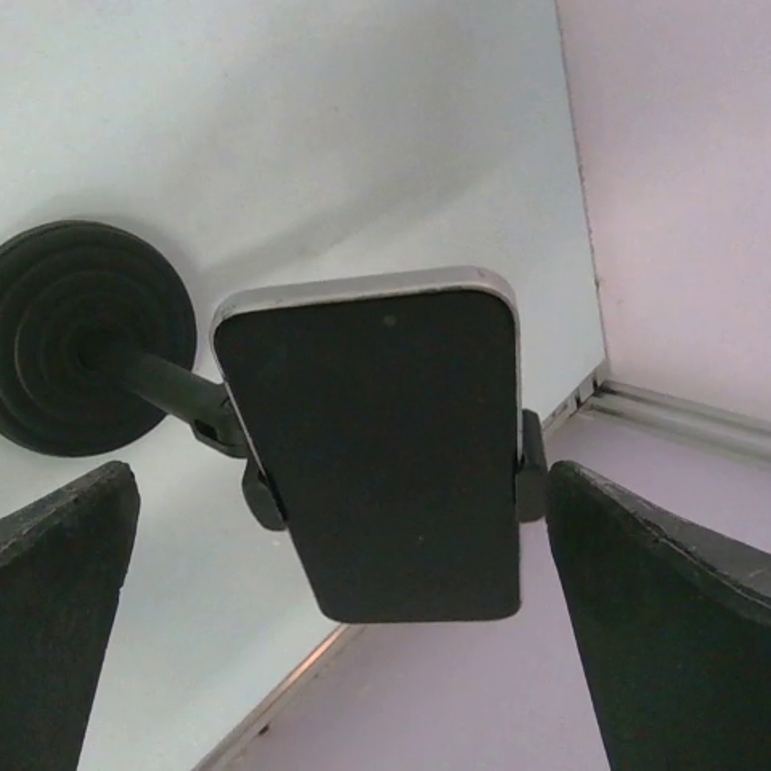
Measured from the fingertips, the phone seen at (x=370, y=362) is 0.03 m away.
